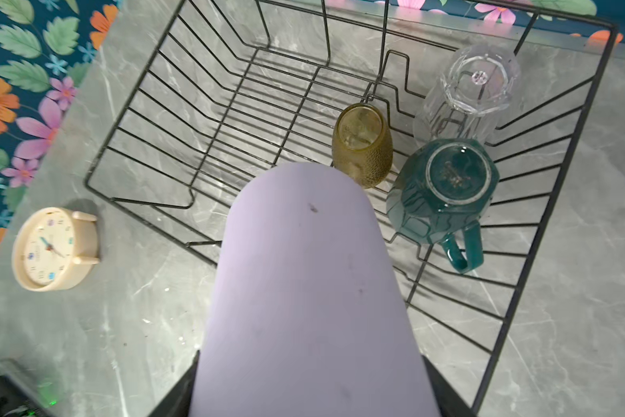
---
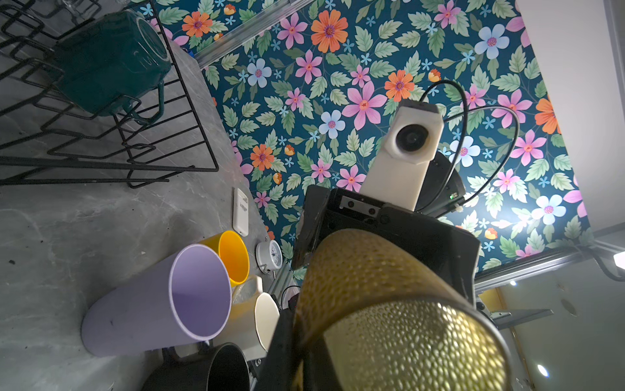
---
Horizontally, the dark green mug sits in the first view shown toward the right.
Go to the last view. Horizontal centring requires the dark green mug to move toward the right.
